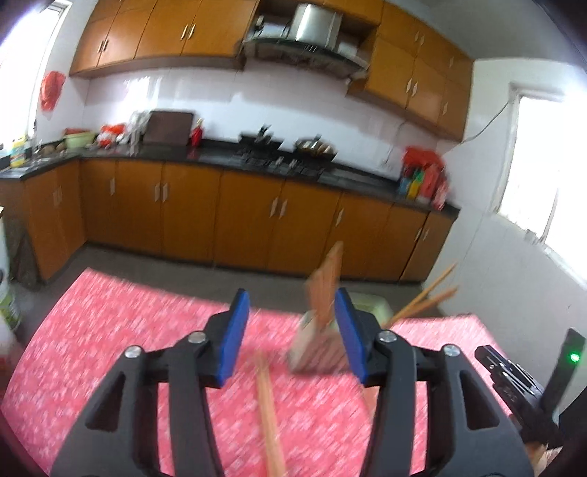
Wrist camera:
| estimated depth of the loose chopstick near [270, 415] | 0.9 feet |
| range to the table near [110, 330] | 0.9 feet |
| deeper object, the utensil holder near [317, 349] vs the spot at [244, 224] | the spot at [244, 224] |
| camera depth of the spot at [406, 117] | 5.4 feet |
| lens-to-spot at [364, 208] distance | 4.9 feet |
| the spot at [399, 174] camera depth | 6.6 feet |
| camera range to the spot at [386, 218] | 5.1 feet |
| the spot at [423, 180] depth (from camera) | 5.7 feet |
